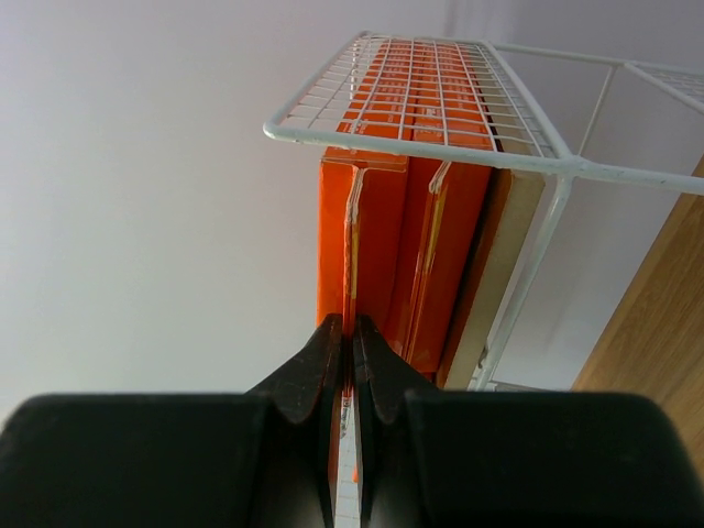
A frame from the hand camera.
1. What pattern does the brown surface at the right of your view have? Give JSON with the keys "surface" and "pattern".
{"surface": "brown surface at the right", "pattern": "wood grain"}
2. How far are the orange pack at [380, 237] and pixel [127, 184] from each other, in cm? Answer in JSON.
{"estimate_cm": 32.8}
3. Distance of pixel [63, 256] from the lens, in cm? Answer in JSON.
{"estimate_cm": 43.0}
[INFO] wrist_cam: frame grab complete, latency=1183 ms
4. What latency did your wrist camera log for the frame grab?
The logged latency was 1183 ms.
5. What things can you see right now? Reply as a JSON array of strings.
["orange boxes", "beige box-like item", "white wire rack", "black gripper fingers", "brown wood-grain surface", "pale wall"]
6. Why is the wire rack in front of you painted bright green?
The wire rack isn't green; it's white.
